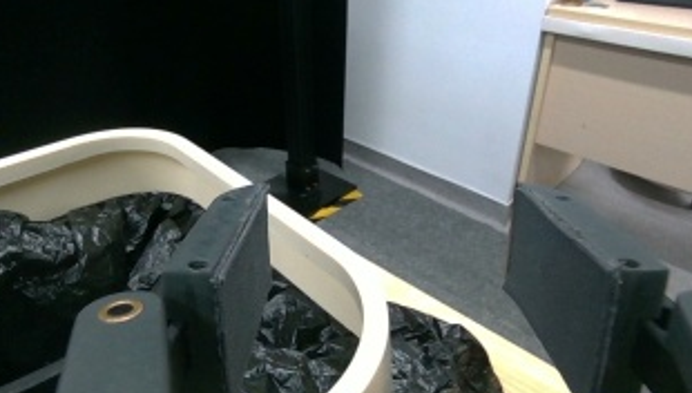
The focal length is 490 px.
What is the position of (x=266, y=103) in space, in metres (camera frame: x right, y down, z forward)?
(-0.290, -0.340, 1.774)

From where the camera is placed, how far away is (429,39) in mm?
1624

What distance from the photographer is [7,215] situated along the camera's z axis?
0.609 ft

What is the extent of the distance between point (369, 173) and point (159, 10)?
3.253ft

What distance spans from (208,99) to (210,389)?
1.684 metres

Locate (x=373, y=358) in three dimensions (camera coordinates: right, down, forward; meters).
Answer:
(0.006, 0.036, 0.109)

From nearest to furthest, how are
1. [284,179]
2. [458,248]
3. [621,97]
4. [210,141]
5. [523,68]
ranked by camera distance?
[621,97]
[523,68]
[458,248]
[210,141]
[284,179]

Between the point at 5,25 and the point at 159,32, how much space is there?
39.5 cm

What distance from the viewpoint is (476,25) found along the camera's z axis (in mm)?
1481

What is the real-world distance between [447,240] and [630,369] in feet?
5.200

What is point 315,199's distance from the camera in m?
1.803

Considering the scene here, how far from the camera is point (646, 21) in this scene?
119.8 centimetres

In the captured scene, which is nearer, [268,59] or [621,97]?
[621,97]

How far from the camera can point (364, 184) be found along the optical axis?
1.936 m

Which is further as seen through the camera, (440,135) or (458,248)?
(440,135)

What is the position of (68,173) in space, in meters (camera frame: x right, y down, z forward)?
(-0.117, -0.010, 0.204)

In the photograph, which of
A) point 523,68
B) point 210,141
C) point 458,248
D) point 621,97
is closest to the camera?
point 621,97

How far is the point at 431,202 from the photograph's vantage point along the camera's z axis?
5.983 ft

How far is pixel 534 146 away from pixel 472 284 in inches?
19.32

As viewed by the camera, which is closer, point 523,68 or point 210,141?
point 523,68

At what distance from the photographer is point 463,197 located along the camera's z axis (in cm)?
178.5

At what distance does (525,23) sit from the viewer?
1.371 meters

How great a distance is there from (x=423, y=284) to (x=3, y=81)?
1247 mm
